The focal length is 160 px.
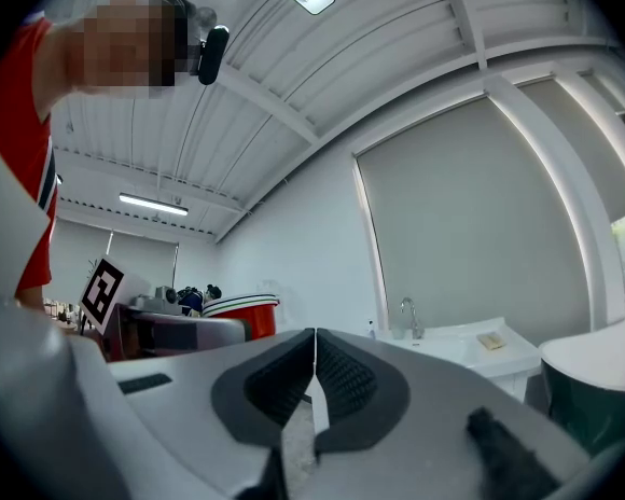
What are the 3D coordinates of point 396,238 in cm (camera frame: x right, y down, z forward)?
(63.0, -8.5, 114.5)

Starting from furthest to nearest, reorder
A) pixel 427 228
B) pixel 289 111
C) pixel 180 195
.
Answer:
1. pixel 180 195
2. pixel 289 111
3. pixel 427 228

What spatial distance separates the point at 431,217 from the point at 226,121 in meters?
2.032

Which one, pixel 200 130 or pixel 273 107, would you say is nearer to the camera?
pixel 273 107

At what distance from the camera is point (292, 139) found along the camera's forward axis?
1.614 m

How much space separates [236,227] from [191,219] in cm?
106.3

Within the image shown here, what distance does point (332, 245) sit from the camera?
1.358 m

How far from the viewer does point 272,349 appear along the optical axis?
2.86 inches

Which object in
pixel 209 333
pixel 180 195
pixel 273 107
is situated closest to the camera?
pixel 209 333

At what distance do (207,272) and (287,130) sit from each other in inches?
132.10

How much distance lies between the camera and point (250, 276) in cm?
226.8

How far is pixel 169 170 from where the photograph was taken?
165.9cm

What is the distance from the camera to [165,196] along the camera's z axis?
210.8 cm

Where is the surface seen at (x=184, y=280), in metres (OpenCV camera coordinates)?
(-2.778, 0.671, 2.984)

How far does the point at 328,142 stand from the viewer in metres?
1.640

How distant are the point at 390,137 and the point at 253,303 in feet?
5.811

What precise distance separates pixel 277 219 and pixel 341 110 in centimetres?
142.5

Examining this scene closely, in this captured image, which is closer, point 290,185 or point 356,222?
point 356,222

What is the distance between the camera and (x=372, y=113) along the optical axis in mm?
1277

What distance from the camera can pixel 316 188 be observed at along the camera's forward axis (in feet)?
5.365

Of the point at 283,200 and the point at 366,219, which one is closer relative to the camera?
the point at 366,219

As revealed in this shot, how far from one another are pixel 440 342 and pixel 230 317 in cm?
98.6

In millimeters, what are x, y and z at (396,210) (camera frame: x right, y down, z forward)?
(656, -309, 1175)
